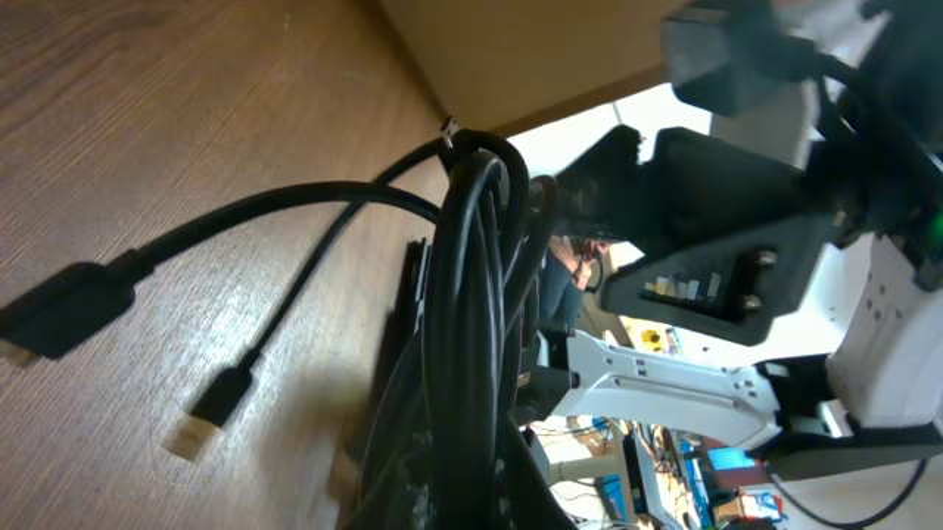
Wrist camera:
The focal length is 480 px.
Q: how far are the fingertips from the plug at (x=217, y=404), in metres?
~0.267 m
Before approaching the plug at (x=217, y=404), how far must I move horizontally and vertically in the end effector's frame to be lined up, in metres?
left by 0.161 m; down by 0.139 m
